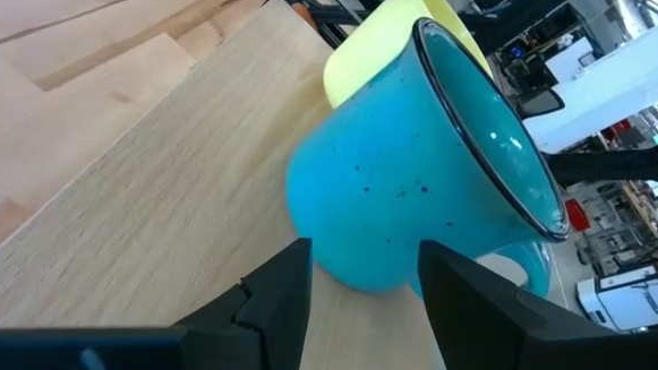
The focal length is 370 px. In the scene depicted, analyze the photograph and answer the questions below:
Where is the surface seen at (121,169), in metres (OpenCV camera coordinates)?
(-0.078, -0.006, 0.138)

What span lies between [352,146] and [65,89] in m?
0.31

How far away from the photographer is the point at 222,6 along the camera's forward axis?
0.55 meters

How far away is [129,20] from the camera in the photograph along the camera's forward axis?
0.41 meters

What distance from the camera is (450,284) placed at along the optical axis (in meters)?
0.08

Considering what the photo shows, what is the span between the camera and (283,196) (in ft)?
0.62

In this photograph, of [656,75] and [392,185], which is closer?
[392,185]

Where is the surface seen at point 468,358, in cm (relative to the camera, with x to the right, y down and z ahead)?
(2.9, 3.6, 7.5)

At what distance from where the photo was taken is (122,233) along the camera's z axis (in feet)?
0.42

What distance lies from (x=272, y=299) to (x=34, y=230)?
0.09 meters

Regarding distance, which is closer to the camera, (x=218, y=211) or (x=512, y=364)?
(x=512, y=364)

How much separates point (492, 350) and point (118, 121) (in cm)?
37.7

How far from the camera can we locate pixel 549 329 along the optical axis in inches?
2.23

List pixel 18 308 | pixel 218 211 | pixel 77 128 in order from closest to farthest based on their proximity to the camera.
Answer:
pixel 18 308 < pixel 218 211 < pixel 77 128

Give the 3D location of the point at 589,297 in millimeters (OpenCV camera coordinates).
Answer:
(2507, 1078, 3442)

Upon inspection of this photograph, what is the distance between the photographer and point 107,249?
0.401 ft

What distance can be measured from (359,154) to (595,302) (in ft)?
14.06

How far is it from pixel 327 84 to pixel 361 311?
149 mm

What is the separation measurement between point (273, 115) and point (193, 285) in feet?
0.37

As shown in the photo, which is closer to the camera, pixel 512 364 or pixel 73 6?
pixel 512 364

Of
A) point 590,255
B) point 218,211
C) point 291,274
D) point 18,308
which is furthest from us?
point 590,255

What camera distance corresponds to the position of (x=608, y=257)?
3.88 metres

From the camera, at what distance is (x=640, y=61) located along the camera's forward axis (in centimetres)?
278.3
